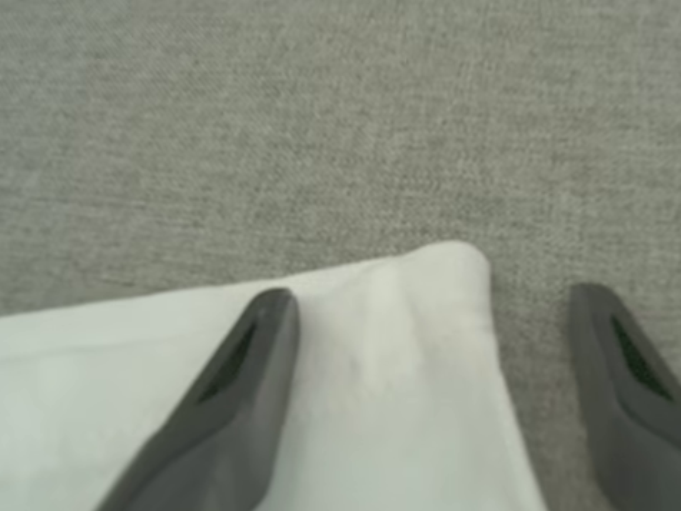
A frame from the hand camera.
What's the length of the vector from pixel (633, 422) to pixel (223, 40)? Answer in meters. 0.112 meters
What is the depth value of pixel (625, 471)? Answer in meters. 0.079 meters
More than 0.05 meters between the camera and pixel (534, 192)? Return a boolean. true
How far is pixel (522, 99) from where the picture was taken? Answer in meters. 0.126 meters
